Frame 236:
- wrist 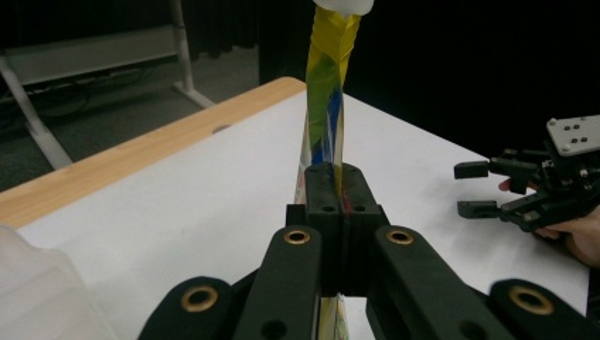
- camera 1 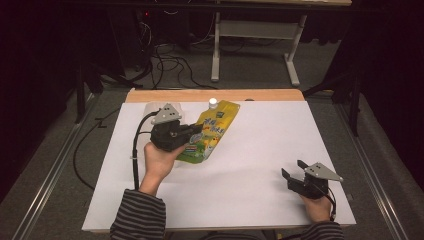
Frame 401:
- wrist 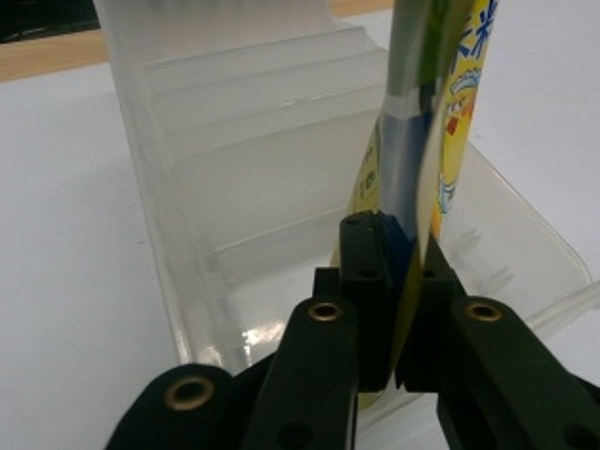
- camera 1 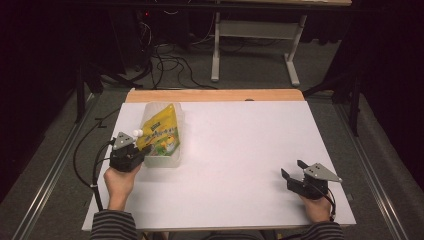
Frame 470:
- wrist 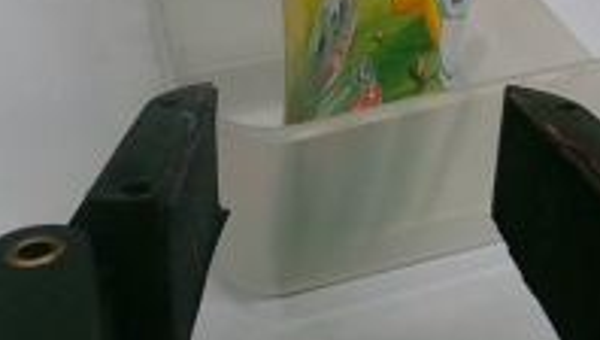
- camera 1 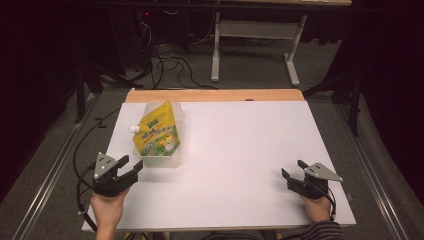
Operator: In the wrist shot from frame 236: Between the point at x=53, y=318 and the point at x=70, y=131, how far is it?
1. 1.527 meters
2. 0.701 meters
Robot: 1.
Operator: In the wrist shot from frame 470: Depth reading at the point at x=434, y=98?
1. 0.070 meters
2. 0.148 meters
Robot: 2.
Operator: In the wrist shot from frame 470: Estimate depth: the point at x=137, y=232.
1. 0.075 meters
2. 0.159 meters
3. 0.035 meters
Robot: 1.
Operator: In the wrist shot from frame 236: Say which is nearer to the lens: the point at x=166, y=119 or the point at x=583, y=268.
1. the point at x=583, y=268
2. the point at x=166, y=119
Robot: 1.
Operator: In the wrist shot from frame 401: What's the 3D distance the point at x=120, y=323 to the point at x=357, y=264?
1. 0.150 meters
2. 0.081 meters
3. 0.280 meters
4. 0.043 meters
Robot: 1.
